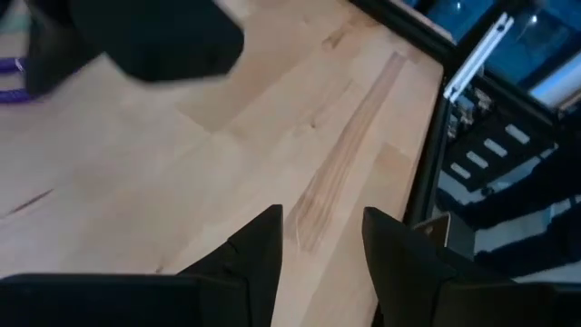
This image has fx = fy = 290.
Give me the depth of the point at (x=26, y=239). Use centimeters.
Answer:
Around 17.0 centimeters.
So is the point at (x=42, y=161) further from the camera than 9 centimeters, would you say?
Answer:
Yes.
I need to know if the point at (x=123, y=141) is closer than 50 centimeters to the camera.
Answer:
Yes.
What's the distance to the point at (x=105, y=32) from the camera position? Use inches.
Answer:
Around 3.8 inches.
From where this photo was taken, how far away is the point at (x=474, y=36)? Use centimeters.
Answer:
Around 47.0 centimeters.
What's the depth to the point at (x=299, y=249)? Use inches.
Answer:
Around 9.2 inches.
